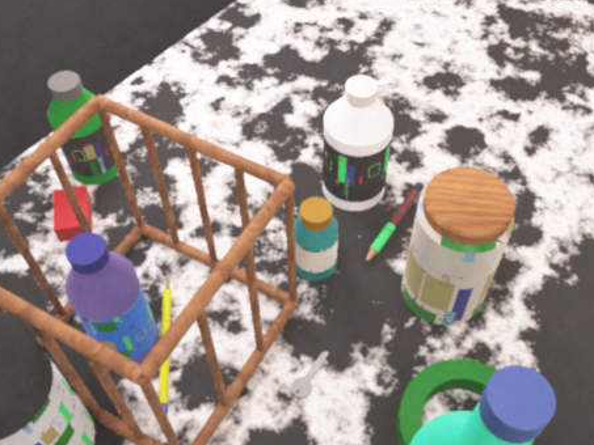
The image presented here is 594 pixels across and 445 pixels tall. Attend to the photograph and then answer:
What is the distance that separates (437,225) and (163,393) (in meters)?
0.282

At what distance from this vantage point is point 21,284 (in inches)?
27.02

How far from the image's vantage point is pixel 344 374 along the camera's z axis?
622 mm

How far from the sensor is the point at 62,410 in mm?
481

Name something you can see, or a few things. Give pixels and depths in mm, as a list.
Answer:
- bottle (316, 240): 631 mm
- pen (165, 368): 621 mm
- block (66, 216): 709 mm
- key (304, 381): 615 mm

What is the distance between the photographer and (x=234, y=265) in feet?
1.548

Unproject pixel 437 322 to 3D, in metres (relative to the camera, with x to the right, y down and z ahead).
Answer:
(0.133, 0.095, 0.642)

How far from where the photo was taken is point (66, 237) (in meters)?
0.712

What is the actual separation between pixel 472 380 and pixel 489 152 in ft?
0.984

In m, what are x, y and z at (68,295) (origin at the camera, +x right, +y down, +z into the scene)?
(-0.181, 0.058, 0.549)

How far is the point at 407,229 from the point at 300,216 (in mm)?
148

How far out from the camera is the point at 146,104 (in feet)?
2.747

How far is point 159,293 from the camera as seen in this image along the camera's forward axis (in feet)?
2.221

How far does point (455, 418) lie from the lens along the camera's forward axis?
14.75 inches
